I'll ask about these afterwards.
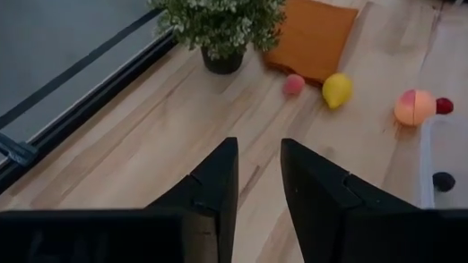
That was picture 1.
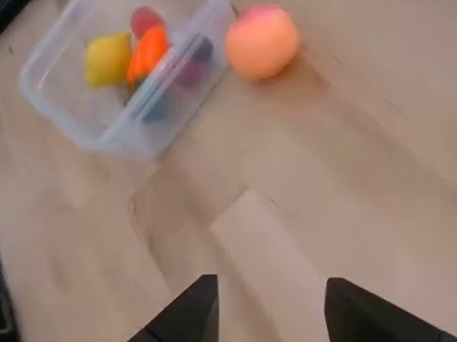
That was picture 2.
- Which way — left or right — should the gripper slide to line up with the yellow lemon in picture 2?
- left
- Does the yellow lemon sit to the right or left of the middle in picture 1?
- right
